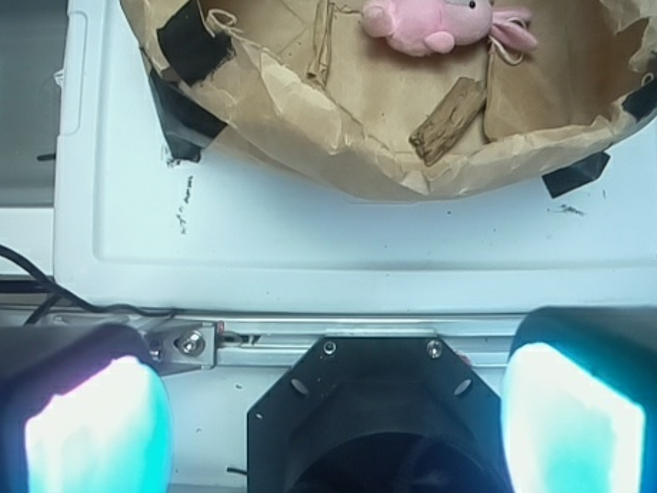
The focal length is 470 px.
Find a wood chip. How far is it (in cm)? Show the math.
Location: (447, 122)
Endpoints: (436, 109), (463, 132)
Span in the image = √((463 − 436)² + (132 − 109)²) = 35 px
Physical span ≈ 2.1 cm
Depth = focal length × physical span / span in the image = 470 × 2.1 / 35 = 28.2 cm
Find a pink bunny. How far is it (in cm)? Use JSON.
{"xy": [422, 19], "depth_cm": 26.8}
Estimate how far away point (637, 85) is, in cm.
18.1
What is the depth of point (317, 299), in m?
0.28
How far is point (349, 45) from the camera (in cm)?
29.7
